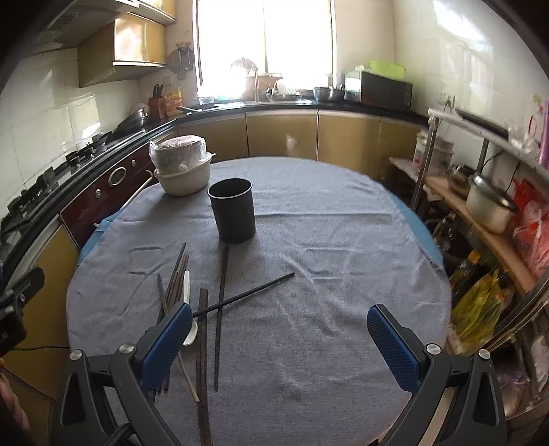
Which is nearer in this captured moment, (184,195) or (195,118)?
(184,195)

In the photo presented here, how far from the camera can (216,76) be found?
131.6 cm

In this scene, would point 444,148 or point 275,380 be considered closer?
point 275,380

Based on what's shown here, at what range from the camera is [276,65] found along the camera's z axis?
1.295 meters

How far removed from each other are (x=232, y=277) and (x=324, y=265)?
156 millimetres

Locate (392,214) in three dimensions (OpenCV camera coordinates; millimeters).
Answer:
(278, -68, 458)

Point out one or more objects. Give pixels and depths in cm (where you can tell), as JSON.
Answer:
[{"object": "black cylindrical utensil holder", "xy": [233, 213], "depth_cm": 35.8}, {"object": "lidded steel pot", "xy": [489, 206]}, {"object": "small white spoon", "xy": [186, 286], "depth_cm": 32.1}]

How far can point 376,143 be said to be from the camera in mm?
1174

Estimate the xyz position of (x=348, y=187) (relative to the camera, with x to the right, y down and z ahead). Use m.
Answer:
(0.202, -0.157, 0.568)

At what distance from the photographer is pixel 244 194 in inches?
13.58

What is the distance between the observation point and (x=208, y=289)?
321mm

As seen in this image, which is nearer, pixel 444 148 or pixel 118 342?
pixel 118 342

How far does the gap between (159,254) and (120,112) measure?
1544 millimetres

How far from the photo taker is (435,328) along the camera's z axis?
0.785 feet

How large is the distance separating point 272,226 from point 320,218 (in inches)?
4.26

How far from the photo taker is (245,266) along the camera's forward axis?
0.357 m

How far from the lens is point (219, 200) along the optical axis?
338 mm

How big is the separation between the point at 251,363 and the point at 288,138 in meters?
1.214
